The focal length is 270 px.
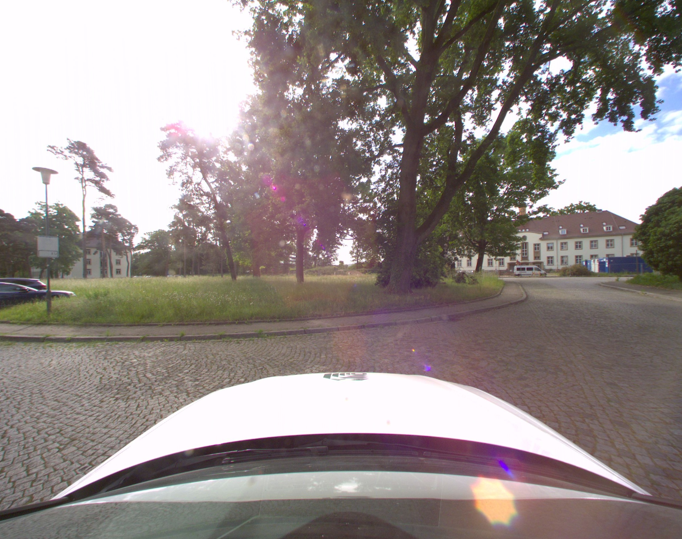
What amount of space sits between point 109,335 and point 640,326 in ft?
46.0

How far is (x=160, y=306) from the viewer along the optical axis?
957 centimetres

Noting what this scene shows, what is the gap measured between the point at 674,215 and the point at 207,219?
39281 mm

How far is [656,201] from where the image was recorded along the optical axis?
62.4ft

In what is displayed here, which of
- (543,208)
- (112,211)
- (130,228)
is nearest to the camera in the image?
(543,208)

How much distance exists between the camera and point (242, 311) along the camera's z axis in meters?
8.97

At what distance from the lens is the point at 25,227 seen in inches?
1945

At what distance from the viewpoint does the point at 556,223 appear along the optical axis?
76.6 m

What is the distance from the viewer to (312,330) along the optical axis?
758cm

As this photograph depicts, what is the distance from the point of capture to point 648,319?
7643mm

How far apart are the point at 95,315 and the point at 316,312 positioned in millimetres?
7405

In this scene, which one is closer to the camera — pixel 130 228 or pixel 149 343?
pixel 149 343

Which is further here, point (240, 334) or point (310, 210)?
point (310, 210)

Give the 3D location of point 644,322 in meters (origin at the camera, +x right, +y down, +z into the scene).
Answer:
(8.29, 1.44, 7.24)

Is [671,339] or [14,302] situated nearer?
[671,339]

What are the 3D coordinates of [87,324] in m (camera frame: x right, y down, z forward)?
(-8.18, 1.76, 8.59)

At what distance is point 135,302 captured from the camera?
10146 millimetres

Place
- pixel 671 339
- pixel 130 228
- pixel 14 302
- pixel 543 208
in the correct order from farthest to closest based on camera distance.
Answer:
1. pixel 130 228
2. pixel 543 208
3. pixel 14 302
4. pixel 671 339

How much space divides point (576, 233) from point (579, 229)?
1.94 m

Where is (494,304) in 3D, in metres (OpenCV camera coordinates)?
(6.73, 1.52, 11.64)

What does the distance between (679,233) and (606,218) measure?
245 feet

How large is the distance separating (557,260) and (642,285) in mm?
64064

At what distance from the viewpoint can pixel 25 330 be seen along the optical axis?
822 centimetres
